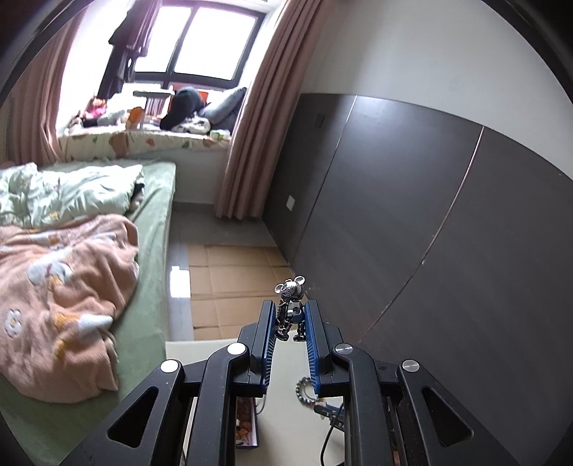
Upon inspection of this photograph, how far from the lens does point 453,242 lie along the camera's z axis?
0.582m

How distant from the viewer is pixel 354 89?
965 mm

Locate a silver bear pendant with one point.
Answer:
[291,301]

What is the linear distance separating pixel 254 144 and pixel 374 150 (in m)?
0.931

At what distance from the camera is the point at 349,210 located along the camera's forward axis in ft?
3.423

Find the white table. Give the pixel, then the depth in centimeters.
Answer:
(287, 423), 34.2 centimeters

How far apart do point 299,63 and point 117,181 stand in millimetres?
1445

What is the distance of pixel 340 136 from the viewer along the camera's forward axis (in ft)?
3.590

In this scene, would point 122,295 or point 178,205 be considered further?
point 178,205

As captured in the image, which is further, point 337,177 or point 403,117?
point 337,177

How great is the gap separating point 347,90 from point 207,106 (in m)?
1.340

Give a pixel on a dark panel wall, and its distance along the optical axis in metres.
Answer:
[430,215], 0.662 metres

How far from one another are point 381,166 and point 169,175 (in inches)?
46.64

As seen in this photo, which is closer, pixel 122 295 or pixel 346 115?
pixel 122 295

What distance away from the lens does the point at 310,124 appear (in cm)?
135.0

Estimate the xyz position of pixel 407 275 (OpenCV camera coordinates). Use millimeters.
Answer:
(451, 98, 748)

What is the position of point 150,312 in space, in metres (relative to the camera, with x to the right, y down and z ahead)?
(-0.340, 0.156, 0.452)

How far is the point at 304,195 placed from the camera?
4.616 ft

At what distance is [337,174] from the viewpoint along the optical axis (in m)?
1.120

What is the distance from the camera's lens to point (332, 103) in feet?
3.724
